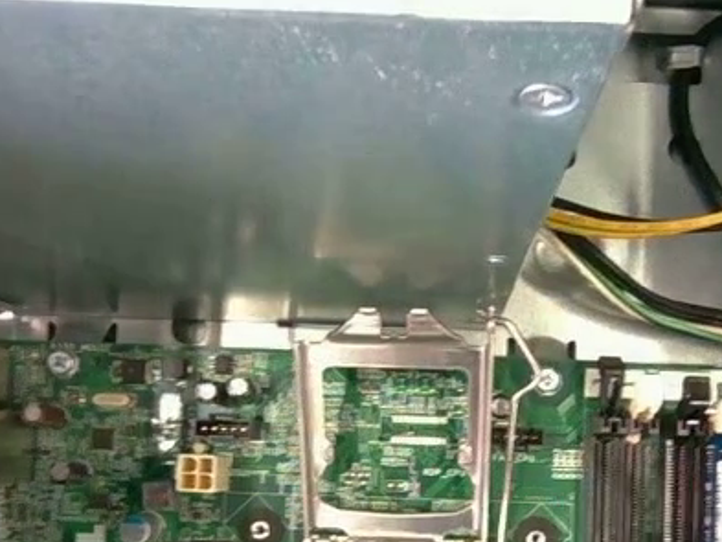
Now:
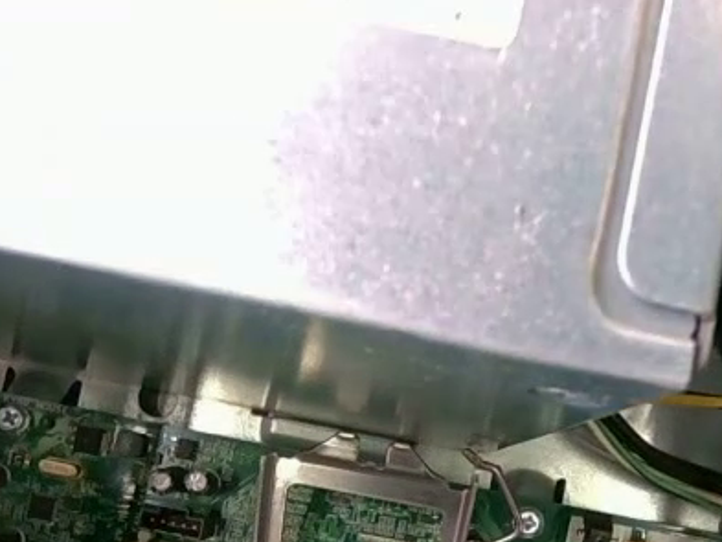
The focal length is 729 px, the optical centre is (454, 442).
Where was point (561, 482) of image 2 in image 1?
[572, 343]
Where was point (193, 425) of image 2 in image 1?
[226, 343]
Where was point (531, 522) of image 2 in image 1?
[550, 379]
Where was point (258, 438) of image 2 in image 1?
[287, 345]
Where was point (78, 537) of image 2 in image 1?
[139, 460]
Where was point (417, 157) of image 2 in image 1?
out of view
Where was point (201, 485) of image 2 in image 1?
[242, 389]
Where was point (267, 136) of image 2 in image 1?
out of view
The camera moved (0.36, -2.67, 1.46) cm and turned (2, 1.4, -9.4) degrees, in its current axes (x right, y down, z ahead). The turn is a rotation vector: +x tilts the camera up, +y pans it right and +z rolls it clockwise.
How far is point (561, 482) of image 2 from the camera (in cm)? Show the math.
In image 1: (572, 343)
Lens distortion: small
Corrected for the turn = (572, 343) rotated by (-2, -1.4, 9.4) degrees = (566, 388)
Shift in y = 388 - 482 = -94 px
Pixels from centre = 388 - 442 = -54 px
Depth = (focal length · move down - pixels from centre · move ahead) / shift = (729 · (-2.67) - (-54) · 1.46) / (-94) = (-1946.43 - (-78.84)) / (-94) = -1867.59 / (-94) = 19.9 cm
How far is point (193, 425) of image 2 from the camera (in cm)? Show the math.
In image 1: (226, 343)
Lens distortion: small
Corrected for the turn = (226, 343) rotated by (-2, -1.4, 9.4) degrees = (225, 331)
Shift in y = 331 - 425 = -94 px
Pixels from centre = 331 - 442 = -111 px
Depth = (focal length · move down - pixels from centre · move ahead) / shift = (729 · (-2.67) - (-111) · 1.46) / (-94) = (-1946.43 - (-162.06)) / (-94) = -1784.37 / (-94) = 19.0 cm
